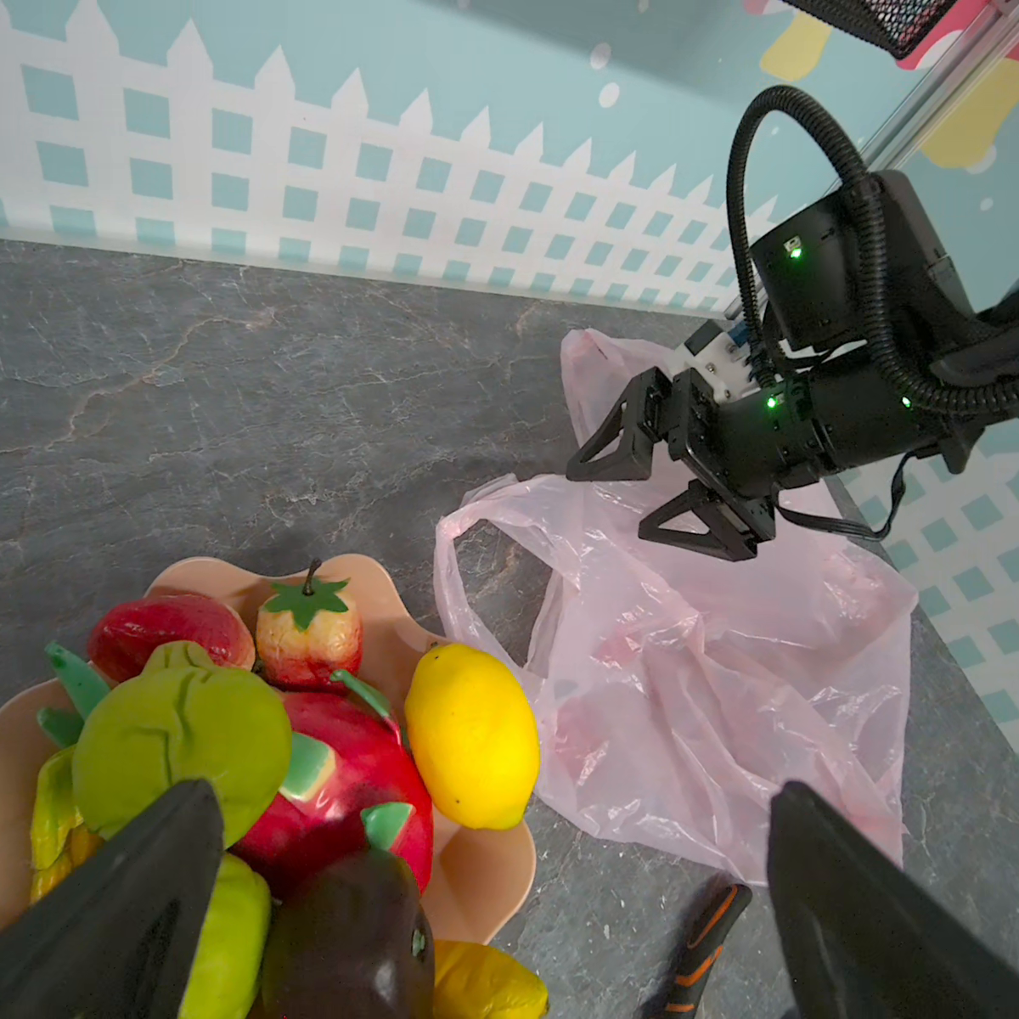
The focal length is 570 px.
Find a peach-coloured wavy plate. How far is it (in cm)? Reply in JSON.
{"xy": [480, 886], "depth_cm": 29.5}
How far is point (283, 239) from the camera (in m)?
0.56
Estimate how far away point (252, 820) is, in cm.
20.5
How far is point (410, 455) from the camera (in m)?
0.48
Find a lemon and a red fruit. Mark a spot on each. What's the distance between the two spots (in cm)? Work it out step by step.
Lemon: at (474, 730), depth ≈ 27.5 cm
Red fruit: at (157, 621), depth ≈ 25.9 cm
Offset across the image ≈ 15.3 cm
Depth offset = 27.5 - 25.9 = 1.6 cm
Total distance = √(offset across the image² + depth offset²) = √(15.3² + 1.6²) = 15.4 cm
